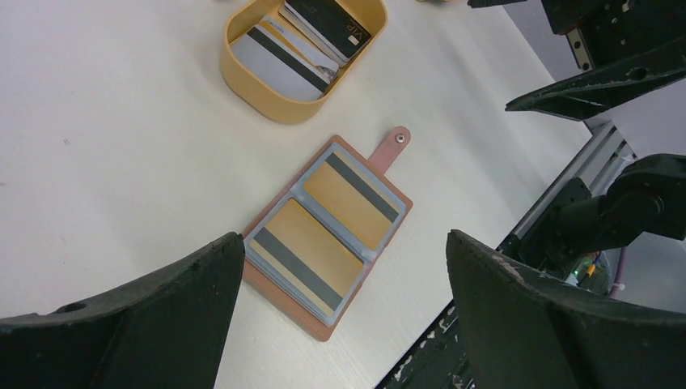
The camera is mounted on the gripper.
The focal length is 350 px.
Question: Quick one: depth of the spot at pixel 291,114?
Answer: 30.1 cm

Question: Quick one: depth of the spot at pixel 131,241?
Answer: 23.9 cm

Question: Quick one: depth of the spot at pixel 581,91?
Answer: 24.8 cm

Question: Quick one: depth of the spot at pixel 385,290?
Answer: 31.2 cm

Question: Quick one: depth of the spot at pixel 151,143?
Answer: 26.5 cm

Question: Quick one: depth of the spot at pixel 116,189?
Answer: 24.5 cm

